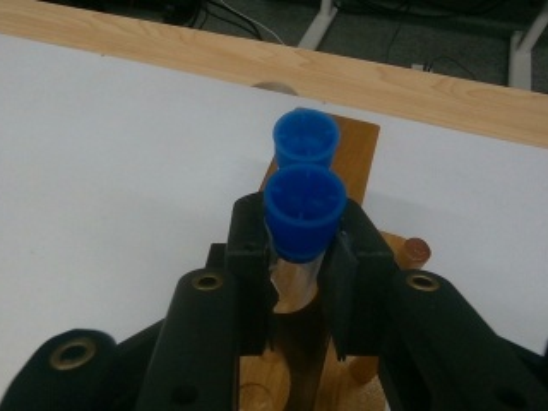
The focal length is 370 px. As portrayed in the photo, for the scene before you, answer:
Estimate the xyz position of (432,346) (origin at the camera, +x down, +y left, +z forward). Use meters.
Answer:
(0.021, -0.024, 0.057)

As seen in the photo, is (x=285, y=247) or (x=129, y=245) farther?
(x=129, y=245)

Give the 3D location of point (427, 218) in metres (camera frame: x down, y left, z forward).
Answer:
(0.008, -0.091, 0.226)

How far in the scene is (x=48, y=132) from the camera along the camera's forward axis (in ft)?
0.858

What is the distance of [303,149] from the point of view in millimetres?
88

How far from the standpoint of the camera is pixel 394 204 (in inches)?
9.10

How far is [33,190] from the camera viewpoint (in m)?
0.230

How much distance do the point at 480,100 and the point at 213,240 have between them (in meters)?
0.263

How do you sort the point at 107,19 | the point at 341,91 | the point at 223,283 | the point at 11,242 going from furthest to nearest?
the point at 107,19
the point at 341,91
the point at 11,242
the point at 223,283

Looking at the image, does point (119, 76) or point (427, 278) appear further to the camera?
point (119, 76)

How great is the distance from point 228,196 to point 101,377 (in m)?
0.181

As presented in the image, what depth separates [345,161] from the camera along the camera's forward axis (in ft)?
0.447

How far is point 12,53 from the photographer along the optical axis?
1.048ft

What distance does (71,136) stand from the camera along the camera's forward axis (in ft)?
0.854

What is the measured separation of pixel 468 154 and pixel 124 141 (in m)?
0.238

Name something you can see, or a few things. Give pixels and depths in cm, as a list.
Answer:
- blue-capped tube [303,211]: 8.6 cm

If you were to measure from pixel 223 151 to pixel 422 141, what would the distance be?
139mm

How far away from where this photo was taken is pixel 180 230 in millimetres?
216
